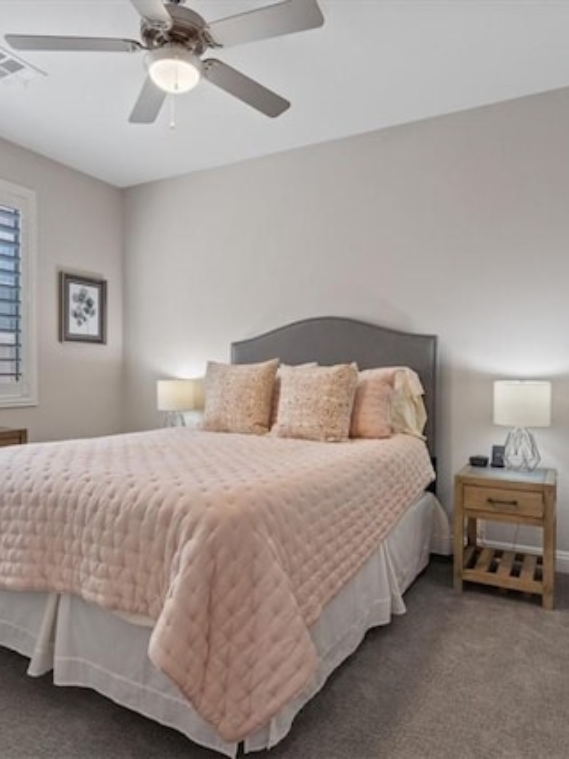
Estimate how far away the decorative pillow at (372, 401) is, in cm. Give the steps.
Edges: (373, 373), (372, 439)
Physical size ~ 37.1 cm
Apparent size = sqrt((373 - 372)**2 + (439 - 373)**2) = 66 px
Focal length ~ 530 px
Depth = focal length * physical size / apparent size = 530 * 37.1 / 66 = 297.9 cm
